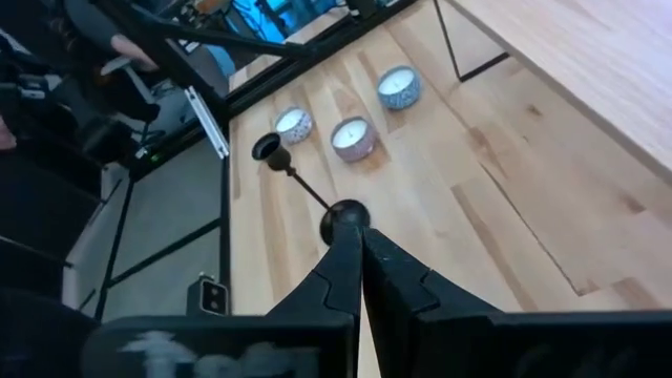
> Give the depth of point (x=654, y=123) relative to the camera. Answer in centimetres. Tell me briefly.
About 18.7 centimeters from the camera.
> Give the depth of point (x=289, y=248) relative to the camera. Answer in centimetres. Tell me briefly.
About 46.5 centimeters from the camera.
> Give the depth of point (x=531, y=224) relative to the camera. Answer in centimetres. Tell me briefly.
About 33.1 centimeters from the camera.
